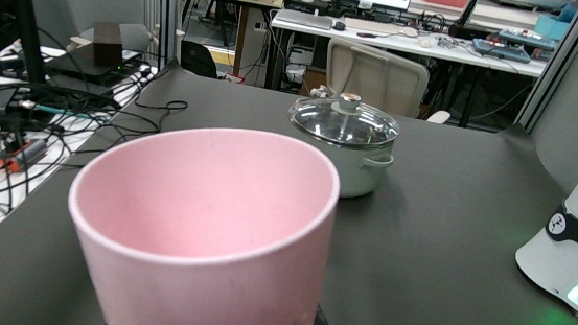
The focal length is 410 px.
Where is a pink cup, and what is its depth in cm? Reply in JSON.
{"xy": [203, 224], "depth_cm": 15.1}
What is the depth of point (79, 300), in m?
0.579
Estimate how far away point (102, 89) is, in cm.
111.6
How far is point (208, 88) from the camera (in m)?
1.289
